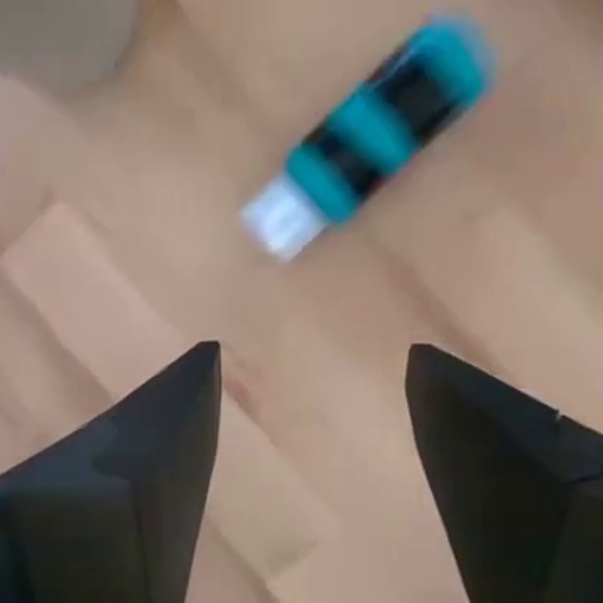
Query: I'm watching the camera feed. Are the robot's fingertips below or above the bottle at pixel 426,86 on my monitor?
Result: below
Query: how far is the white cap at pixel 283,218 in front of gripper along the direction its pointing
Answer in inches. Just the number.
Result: 4.0
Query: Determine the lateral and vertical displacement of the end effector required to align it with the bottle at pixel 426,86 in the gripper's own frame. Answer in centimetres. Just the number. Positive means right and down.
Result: (+4.2, -6.0)
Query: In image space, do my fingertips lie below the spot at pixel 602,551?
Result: no
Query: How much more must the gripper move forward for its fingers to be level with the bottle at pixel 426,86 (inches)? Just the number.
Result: 4.1
